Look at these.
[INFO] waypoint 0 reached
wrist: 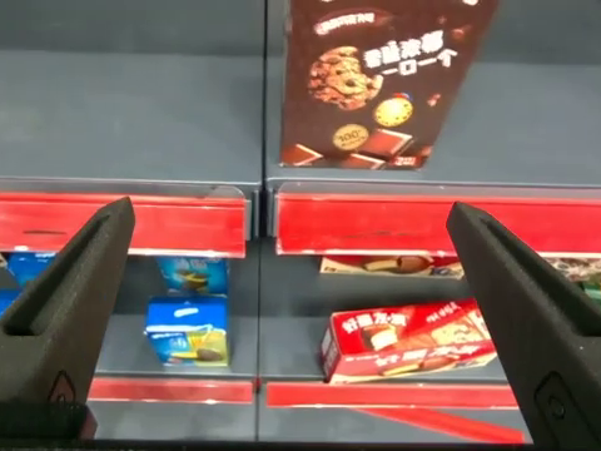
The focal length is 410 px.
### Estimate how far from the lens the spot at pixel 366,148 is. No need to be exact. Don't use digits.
twenty-five centimetres

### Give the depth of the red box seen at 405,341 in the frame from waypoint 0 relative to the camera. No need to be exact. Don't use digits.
fifty-two centimetres

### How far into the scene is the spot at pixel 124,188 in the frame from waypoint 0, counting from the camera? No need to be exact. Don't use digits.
twenty-four centimetres

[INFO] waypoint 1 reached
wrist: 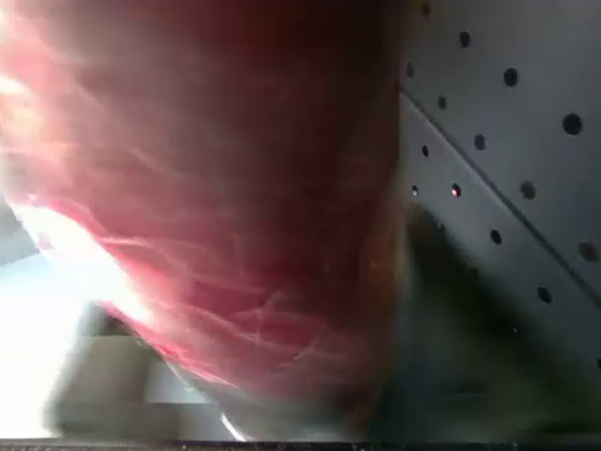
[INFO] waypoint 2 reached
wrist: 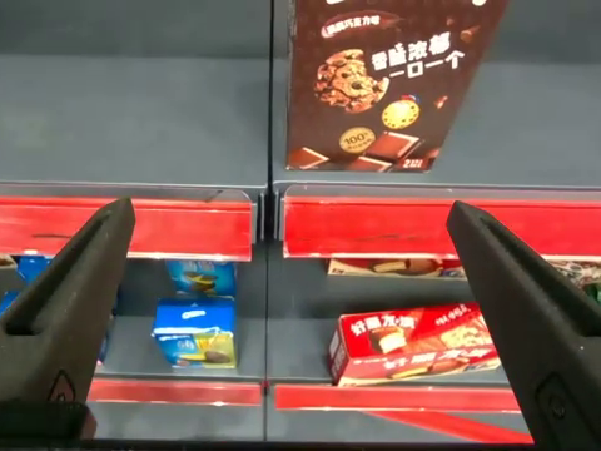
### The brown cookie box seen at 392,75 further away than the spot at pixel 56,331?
yes

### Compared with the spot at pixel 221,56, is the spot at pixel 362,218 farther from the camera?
no

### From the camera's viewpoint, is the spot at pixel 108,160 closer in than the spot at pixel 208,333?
yes

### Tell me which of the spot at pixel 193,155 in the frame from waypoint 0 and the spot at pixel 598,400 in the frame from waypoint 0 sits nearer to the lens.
the spot at pixel 598,400 in the frame from waypoint 0

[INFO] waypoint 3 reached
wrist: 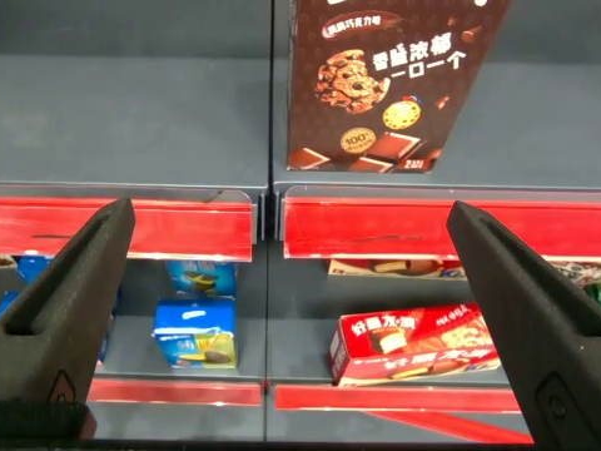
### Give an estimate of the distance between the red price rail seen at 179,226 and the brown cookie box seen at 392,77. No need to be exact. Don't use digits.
fifteen centimetres

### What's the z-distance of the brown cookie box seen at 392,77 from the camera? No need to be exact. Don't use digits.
twenty centimetres

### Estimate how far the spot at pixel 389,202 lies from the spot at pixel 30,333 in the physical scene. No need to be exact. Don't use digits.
twenty-one centimetres

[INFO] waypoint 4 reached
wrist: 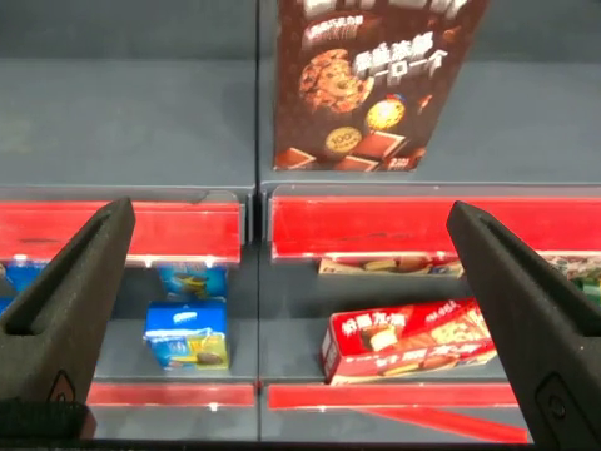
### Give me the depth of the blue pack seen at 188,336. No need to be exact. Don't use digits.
forty-nine centimetres

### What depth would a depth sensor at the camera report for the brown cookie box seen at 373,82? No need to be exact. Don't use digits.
twenty-one centimetres

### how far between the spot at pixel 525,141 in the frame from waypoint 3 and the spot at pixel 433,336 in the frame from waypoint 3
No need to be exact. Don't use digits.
thirty-one centimetres

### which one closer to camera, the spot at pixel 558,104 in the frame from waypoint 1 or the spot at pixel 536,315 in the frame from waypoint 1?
the spot at pixel 558,104 in the frame from waypoint 1

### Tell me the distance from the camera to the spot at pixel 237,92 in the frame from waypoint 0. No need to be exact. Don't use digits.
thirty centimetres

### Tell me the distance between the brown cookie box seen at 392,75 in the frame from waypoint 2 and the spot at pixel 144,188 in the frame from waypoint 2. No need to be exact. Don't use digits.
fifteen centimetres

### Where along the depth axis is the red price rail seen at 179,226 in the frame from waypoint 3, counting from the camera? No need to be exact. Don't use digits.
twenty-five centimetres

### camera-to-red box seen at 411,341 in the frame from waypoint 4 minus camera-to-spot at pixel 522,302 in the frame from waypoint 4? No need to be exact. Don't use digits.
forty-two centimetres

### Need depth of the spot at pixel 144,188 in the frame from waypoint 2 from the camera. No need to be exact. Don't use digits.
twenty-four centimetres

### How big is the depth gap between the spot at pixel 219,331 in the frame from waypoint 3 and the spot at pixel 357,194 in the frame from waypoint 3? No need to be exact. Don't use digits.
twenty-four centimetres

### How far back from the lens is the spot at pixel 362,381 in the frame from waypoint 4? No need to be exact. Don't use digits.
fifty-eight centimetres

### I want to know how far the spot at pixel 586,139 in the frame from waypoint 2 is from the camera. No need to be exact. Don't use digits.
twenty-nine centimetres

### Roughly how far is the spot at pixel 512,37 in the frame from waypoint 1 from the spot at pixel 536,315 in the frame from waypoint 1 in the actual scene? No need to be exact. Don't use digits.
nine centimetres

